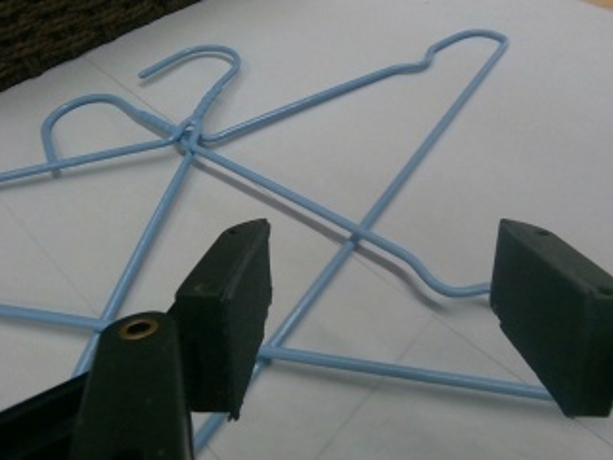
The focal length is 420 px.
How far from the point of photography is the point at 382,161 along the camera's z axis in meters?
0.22

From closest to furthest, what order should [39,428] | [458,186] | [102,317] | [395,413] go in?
[39,428] < [395,413] < [102,317] < [458,186]

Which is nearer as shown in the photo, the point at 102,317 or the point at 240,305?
the point at 240,305

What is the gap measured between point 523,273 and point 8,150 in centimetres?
26.9

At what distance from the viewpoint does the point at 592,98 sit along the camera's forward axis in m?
0.24

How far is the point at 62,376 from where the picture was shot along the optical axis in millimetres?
167

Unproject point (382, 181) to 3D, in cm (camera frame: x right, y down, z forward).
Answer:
(3.9, -2.5, 21.2)

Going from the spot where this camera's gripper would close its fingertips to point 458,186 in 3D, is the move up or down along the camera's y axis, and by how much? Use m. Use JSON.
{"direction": "up", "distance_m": 0.028}

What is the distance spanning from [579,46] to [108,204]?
0.32m

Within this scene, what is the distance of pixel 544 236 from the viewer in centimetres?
8.5

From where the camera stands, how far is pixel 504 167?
0.21m

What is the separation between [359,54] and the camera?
0.919ft

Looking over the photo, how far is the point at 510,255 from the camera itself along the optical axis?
8.8cm

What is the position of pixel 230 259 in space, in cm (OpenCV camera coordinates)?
(-1.4, 0.6, 8.3)

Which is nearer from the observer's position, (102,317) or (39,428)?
(39,428)

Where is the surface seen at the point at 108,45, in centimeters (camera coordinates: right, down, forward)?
(-13.7, -12.9, 30.2)

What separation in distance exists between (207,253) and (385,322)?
10.3 centimetres

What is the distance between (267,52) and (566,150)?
0.652 ft

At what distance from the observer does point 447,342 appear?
0.528ft

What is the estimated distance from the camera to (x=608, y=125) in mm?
225

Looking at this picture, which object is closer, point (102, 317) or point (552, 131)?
point (102, 317)

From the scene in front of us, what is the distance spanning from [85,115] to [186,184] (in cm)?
9.0

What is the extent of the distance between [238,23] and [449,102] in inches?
6.60

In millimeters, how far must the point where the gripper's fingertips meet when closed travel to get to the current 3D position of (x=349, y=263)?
75

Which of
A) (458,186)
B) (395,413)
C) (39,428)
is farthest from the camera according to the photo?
(458,186)

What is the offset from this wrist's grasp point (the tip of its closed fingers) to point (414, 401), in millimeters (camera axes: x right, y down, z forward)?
(21, 56, 38)

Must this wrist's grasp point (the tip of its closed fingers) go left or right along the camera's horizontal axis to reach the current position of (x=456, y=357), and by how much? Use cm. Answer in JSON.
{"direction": "right", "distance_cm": 3.9}
